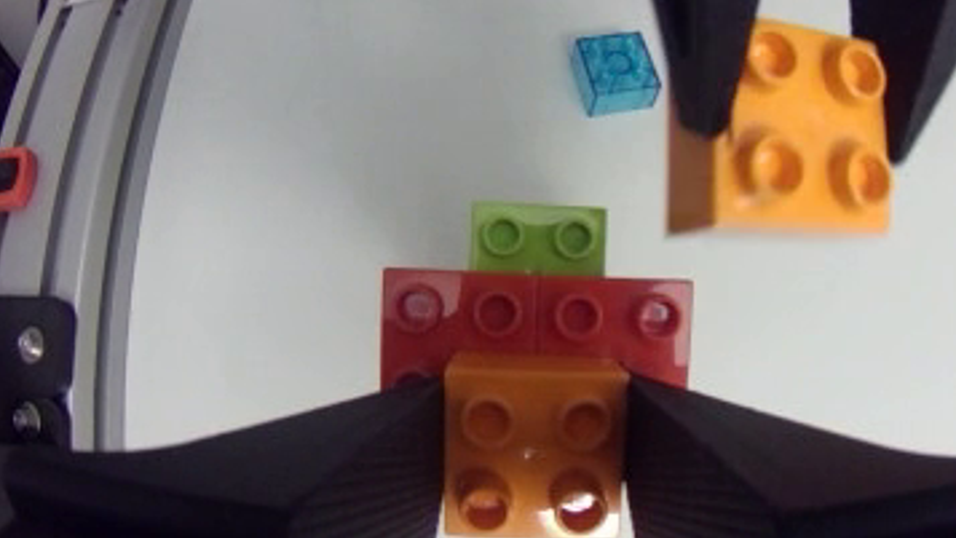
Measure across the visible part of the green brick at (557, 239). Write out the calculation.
Real size ≈ 3.1 cm
Edges: (473, 236), (604, 241)
Size in the image = √((604 − 473)² + (241 − 236)²) = 131 px
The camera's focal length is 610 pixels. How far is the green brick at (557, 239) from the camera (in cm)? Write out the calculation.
Distance = focal length × real size ÷ size in the image = 610 × 3.1 ÷ 131 = 14.4 cm
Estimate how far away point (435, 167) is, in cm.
25.7
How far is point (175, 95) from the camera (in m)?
0.259
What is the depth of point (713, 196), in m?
0.079
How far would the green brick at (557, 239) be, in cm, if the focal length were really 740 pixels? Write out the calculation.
Distance = focal length × real size ÷ size in the image = 740 × 3.1 ÷ 131 = 17.5 cm
